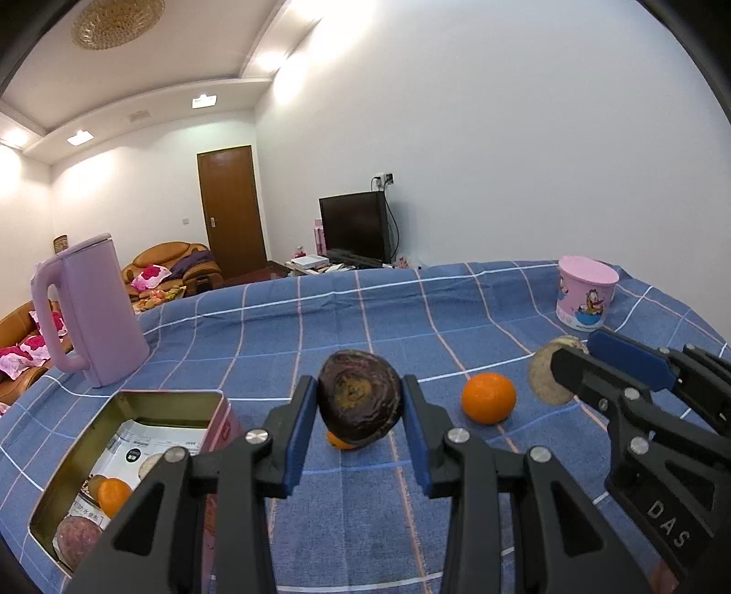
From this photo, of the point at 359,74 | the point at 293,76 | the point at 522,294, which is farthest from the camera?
the point at 293,76

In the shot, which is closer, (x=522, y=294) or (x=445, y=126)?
(x=522, y=294)

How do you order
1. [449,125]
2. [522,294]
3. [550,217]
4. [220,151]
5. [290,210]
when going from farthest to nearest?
[220,151] → [290,210] → [449,125] → [550,217] → [522,294]

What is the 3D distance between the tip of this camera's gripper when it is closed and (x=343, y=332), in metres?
0.238

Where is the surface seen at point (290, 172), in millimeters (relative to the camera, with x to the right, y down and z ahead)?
(-762, -1587, 2824)

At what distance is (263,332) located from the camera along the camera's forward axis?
0.378 meters

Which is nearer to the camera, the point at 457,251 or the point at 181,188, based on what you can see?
the point at 457,251

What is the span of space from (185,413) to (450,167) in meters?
1.414

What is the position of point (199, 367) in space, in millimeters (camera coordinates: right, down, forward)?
(-210, 73, 325)

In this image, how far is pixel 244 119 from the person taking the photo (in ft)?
11.111

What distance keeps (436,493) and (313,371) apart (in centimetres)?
24.9

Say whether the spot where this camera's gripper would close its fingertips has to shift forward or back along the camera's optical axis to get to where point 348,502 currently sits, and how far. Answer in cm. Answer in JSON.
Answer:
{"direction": "forward", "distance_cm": 2.2}

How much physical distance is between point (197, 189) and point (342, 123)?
9.171 feet

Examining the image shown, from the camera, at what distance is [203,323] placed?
0.394 meters

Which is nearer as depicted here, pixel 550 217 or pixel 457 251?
pixel 550 217

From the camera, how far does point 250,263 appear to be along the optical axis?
4.202 meters

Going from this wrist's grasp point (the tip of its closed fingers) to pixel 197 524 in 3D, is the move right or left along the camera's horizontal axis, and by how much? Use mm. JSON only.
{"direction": "left", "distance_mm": 43}

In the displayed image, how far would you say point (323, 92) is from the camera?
5.967ft

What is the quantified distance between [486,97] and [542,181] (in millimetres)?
459

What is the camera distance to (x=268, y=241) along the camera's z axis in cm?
424.3

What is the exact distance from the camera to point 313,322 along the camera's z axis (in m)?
0.381

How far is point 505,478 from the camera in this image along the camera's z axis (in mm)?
61

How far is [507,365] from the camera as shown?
26.4 cm

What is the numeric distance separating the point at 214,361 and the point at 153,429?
5.36 inches

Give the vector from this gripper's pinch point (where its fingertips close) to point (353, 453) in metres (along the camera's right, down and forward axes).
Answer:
(-0.003, 0.072, 0.062)

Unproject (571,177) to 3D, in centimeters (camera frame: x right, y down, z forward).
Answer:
(78.8, -49.7, 71.3)

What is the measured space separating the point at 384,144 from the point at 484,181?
29.54 inches
